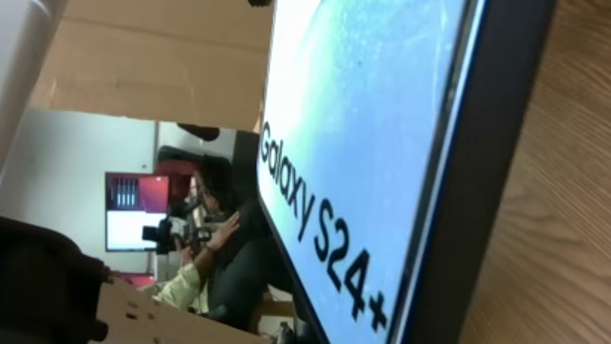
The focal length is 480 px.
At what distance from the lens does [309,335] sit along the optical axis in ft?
0.270

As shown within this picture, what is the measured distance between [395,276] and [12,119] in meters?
0.236

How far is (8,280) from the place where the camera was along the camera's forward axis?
28.1 centimetres

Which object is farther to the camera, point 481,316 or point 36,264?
point 481,316

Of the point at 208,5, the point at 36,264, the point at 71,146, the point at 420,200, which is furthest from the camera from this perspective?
the point at 71,146

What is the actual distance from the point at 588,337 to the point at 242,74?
68.5 centimetres

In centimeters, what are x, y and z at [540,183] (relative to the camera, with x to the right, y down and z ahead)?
(19.0, 0.9, 37.7)

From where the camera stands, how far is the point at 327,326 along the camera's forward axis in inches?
2.67

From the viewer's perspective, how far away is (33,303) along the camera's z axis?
279 mm

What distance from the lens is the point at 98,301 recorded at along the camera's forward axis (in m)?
0.315

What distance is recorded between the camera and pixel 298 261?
8.0 cm

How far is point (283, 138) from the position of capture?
0.094 meters

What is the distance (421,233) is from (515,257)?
39.2cm

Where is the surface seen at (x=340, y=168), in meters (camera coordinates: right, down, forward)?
(0.005, 0.000, 0.067)

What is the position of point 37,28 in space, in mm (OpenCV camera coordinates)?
(-115, -62, 214)

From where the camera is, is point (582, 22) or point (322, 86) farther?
point (582, 22)

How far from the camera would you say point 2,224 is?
0.308m

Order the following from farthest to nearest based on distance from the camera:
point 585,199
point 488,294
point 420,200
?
point 488,294 > point 585,199 > point 420,200

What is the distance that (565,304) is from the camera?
34.4cm

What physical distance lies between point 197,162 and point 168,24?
119.82 inches

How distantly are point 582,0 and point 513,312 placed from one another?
0.826 ft

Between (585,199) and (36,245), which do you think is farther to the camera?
(585,199)

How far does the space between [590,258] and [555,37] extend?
17.5 cm
